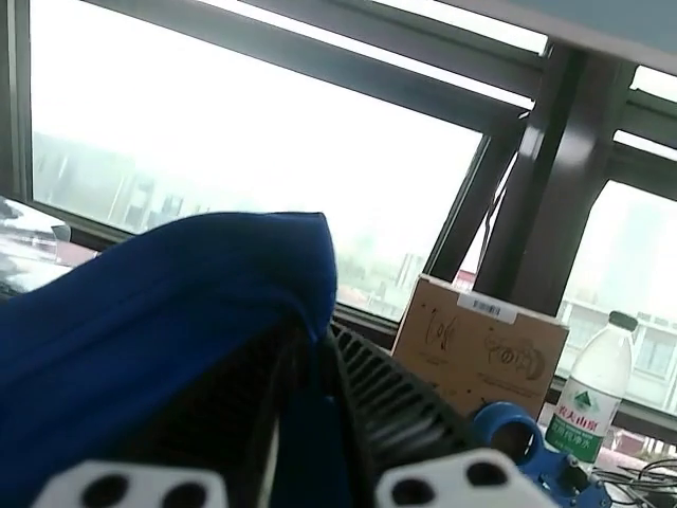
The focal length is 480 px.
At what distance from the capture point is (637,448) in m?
0.77

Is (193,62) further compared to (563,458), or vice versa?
(193,62)

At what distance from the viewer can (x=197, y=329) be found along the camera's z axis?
136 millimetres

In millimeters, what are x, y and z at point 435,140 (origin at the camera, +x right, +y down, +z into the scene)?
(179, -188, 843)

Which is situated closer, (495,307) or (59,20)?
(495,307)

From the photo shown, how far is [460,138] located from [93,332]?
2.605ft

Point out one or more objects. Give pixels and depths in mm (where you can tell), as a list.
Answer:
- blue shirt (139, 318)
- cardboard box (482, 345): 594 mm
- window (211, 137)
- water bottle (592, 396)

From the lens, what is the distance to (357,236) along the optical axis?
900 mm

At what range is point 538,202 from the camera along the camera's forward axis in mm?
691

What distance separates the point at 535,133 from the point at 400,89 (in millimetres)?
225

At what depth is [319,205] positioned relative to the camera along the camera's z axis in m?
0.90

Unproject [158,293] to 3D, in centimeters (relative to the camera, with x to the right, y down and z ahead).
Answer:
(-4.8, 1.3, 13.2)

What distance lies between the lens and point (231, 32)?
31.06 inches

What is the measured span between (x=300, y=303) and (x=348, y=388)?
1.56 inches

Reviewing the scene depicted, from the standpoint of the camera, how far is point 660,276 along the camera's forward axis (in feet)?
2.59

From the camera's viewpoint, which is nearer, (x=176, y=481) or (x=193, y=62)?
(x=176, y=481)

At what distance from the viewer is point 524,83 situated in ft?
2.47

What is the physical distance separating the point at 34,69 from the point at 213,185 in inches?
15.31
